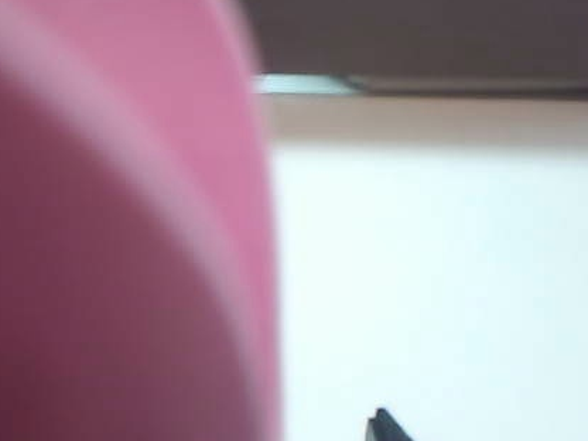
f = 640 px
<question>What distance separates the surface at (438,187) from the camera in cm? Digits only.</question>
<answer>44</answer>
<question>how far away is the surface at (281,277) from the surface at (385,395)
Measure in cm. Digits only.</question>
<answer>8</answer>
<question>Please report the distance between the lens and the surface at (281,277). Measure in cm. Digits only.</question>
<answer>34</answer>
